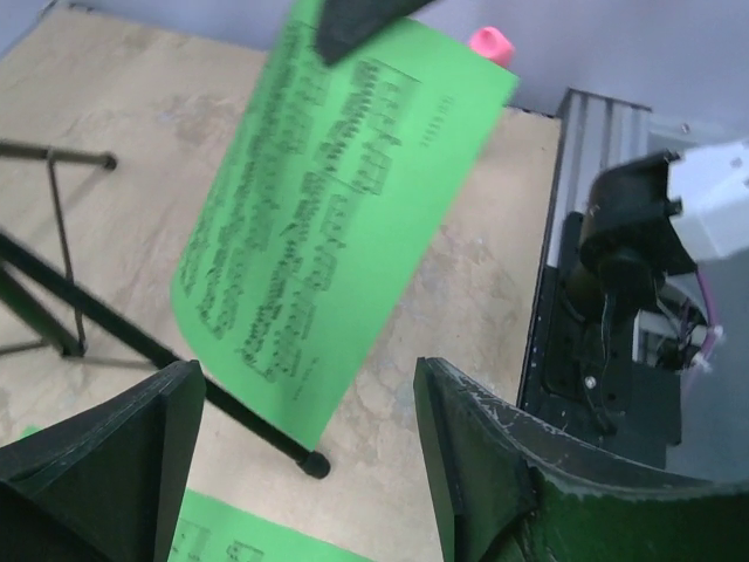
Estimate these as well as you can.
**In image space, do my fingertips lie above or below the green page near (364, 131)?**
Below.

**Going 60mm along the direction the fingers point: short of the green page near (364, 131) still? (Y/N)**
Y.

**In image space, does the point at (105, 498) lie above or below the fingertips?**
Below.

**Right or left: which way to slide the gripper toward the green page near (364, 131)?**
Right.

